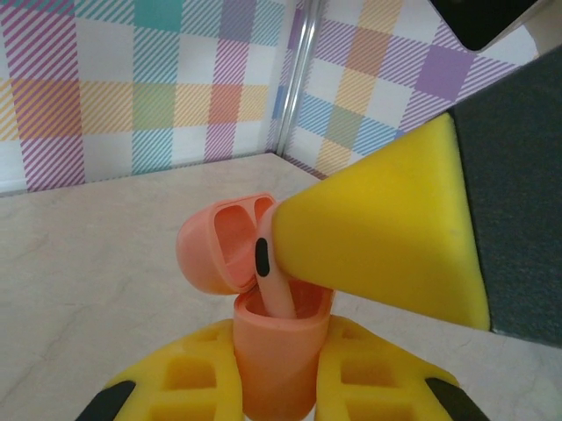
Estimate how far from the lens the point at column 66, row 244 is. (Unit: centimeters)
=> Approximately 45.1 cm.
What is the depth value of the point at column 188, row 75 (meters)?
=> It's roughly 0.665 m from the lens.
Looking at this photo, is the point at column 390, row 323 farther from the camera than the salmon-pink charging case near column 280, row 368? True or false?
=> true
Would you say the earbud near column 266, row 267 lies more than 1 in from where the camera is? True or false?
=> true
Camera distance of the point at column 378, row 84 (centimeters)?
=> Maybe 77.0 cm.
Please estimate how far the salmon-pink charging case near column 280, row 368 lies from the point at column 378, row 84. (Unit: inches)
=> Around 31.6 in, point to point.
